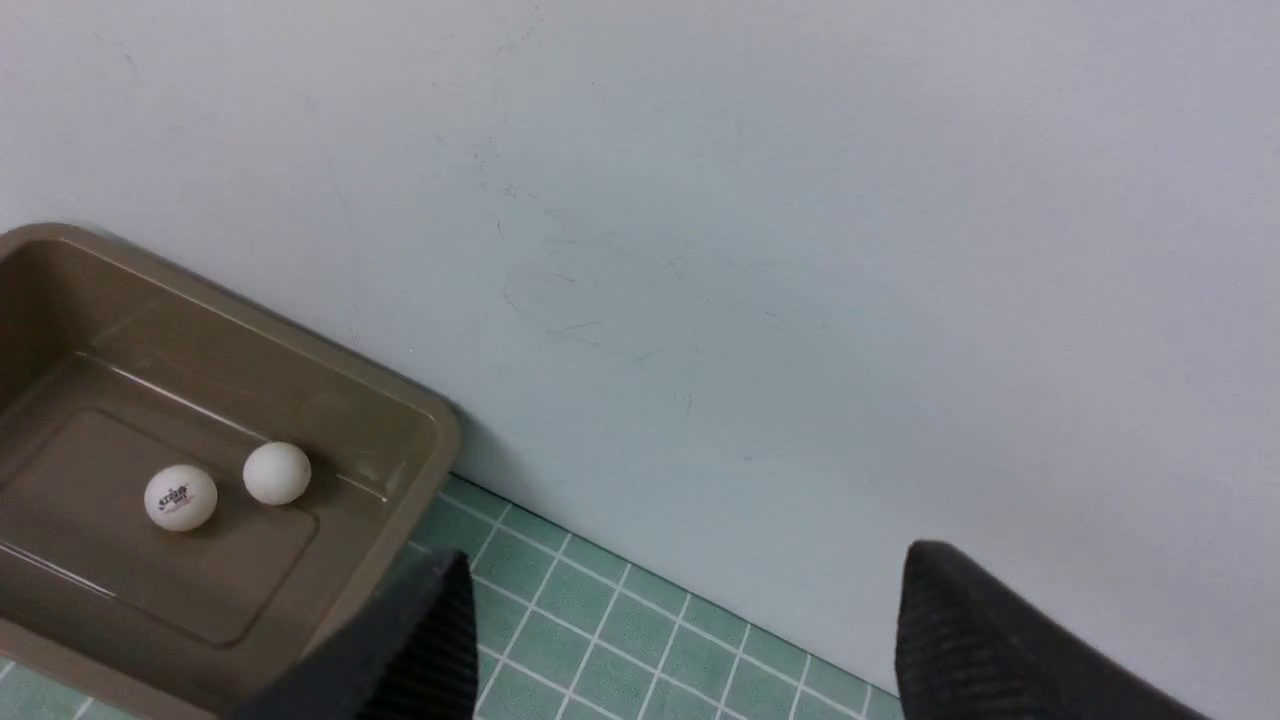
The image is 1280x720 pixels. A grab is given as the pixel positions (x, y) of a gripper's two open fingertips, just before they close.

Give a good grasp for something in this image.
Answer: [[129, 521], [235, 498]]

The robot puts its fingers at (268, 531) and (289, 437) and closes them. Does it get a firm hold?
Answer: No

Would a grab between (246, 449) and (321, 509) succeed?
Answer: Yes

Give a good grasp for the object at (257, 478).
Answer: [[227, 450], [329, 518]]

